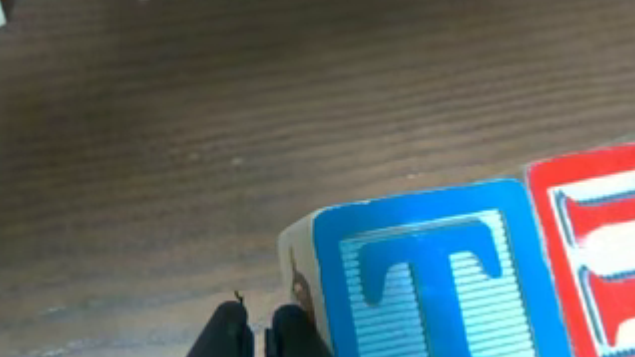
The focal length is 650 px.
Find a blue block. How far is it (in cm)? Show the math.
Position in the image: (443, 313)
Edges: (330, 338), (554, 292)
Span in the image = sqrt((554 - 330)^2 + (338 - 292)^2) = 229 px
True span: about 2.9 cm
Depth = focal length * true span / span in the image = 650 * 2.9 / 229 = 8.2 cm
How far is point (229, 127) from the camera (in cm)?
20.2
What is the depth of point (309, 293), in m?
0.084
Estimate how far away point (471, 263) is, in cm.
8.1
